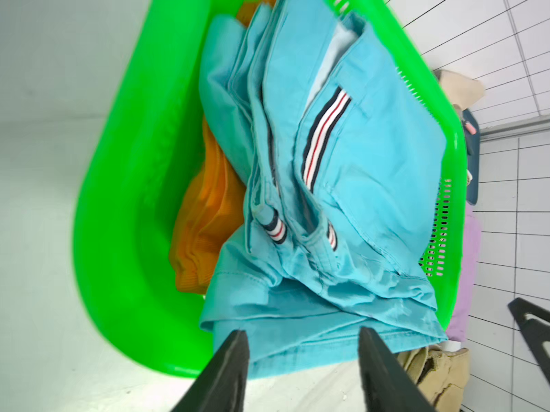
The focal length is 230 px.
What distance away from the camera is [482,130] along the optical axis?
621mm

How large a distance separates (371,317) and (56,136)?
236mm

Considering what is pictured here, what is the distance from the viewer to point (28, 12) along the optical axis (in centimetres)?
14.8

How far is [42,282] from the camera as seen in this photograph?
15.1 centimetres

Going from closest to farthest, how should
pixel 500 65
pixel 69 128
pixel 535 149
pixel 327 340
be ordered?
pixel 327 340 < pixel 69 128 < pixel 500 65 < pixel 535 149

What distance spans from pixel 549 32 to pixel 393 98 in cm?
36.2

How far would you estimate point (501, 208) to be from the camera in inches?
22.68

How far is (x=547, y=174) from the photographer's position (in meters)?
0.519

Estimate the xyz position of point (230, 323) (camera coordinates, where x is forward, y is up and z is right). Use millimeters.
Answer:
(109, -51, -20)

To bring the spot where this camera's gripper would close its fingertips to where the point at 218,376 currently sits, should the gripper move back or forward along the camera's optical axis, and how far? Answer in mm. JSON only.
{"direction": "back", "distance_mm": 29}

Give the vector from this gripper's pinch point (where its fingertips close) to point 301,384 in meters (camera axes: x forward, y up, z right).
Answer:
(0.178, -0.148, 0.025)

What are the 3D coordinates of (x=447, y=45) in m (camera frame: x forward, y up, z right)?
(0.390, 0.268, 0.308)

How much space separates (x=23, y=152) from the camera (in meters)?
0.146

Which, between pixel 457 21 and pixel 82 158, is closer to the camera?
pixel 82 158

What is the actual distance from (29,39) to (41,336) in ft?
0.547

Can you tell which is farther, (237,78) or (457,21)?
(457,21)

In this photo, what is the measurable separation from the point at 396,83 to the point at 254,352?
0.827 feet

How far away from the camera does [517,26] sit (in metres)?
0.331

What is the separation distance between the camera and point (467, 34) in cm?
36.2

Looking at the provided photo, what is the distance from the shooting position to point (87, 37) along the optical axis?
163 mm

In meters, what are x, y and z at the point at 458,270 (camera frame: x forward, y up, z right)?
(0.283, -0.079, 0.238)

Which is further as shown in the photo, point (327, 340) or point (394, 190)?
point (394, 190)

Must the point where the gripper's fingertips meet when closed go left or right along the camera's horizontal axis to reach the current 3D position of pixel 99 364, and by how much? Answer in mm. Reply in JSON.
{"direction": "left", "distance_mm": 125}

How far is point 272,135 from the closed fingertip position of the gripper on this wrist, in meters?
0.105

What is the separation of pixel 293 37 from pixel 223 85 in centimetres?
6.3

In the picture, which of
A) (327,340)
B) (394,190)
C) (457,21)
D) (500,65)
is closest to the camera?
(327,340)

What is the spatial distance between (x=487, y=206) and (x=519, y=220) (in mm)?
74
